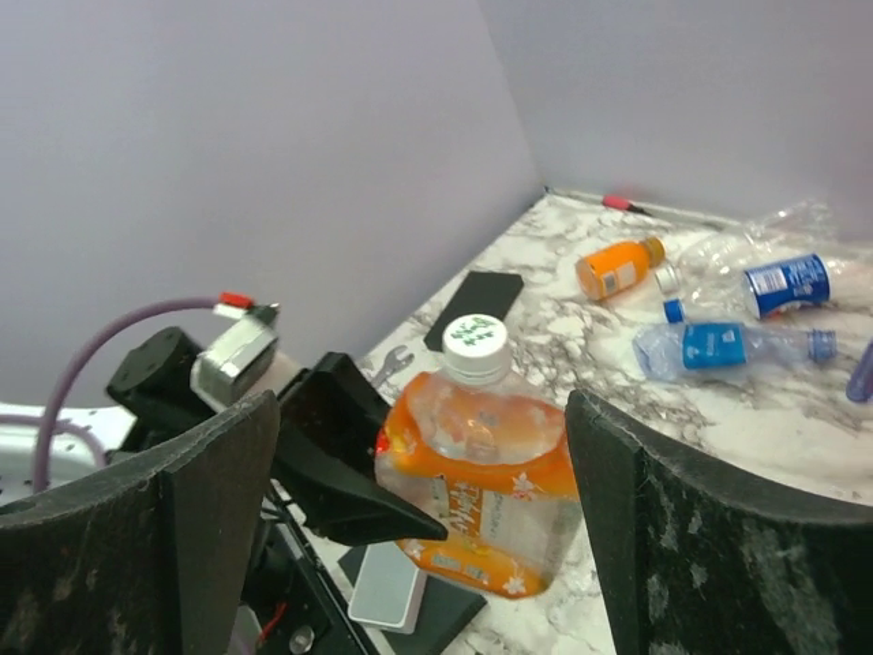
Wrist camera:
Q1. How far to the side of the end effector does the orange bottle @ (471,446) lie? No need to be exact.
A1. Right by 0.02 meters.

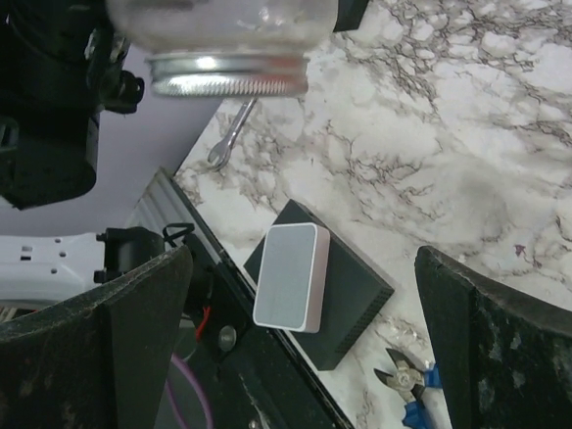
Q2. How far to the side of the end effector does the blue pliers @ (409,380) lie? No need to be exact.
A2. Right by 0.08 meters.

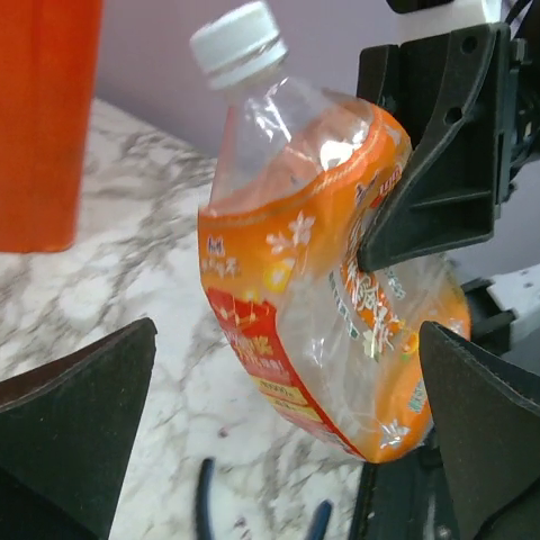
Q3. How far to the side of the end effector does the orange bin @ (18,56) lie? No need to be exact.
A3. Left by 0.21 meters.

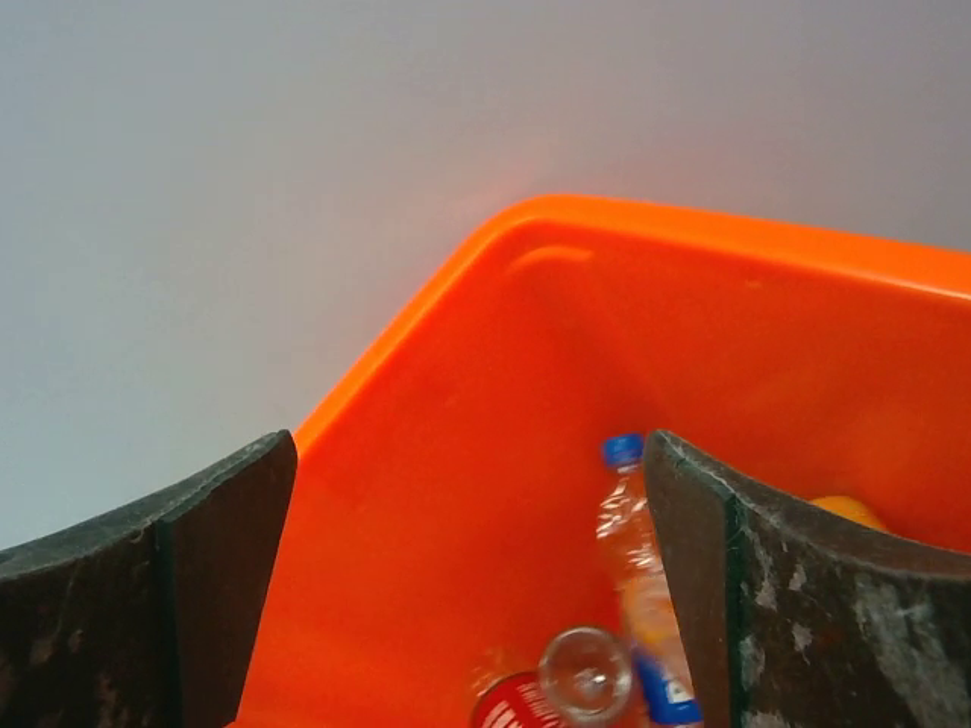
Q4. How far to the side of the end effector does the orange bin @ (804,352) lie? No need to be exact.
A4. Right by 0.14 meters.

